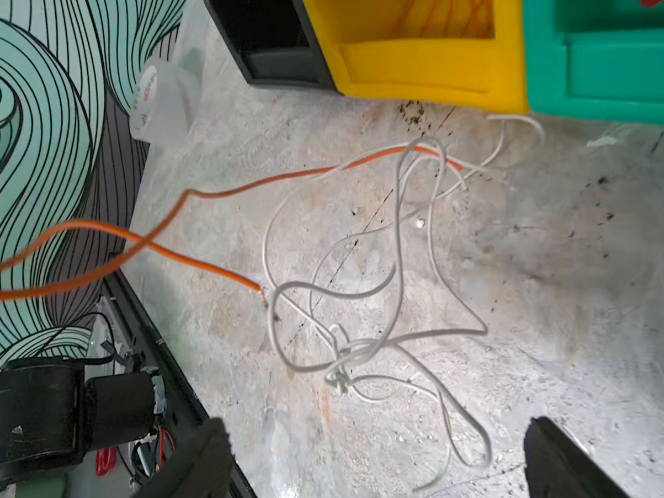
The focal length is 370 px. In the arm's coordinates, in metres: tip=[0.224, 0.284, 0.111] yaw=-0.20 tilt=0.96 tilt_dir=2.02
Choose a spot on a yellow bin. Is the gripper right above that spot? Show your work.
Yellow bin: pixel (415, 24)
Spot straight below the gripper: (517, 387)
Offset right in the image ≈ -0.038 m
Offset up in the image ≈ 0.194 m
Image right, in the arm's axes = (cos(yaw), sin(yaw)) = (cos(-0.20), sin(-0.20)) = (0.980, -0.199)
Image up, in the arm's axes = (-sin(yaw), cos(yaw)) = (0.199, 0.980)
Move = offset right * image right + offset up * image up = -0.038 * (0.980, -0.199) + 0.194 * (0.199, 0.980) = (0.001, 0.198) m
New position = tip + move = (0.224, 0.284) + (0.001, 0.198) = (0.225, 0.482) m
Length of the move = sqrt(0.001^2 + 0.198^2) = 0.198 m
Lined up (within 0.02 m)? 0.198 >= 0.02, so no
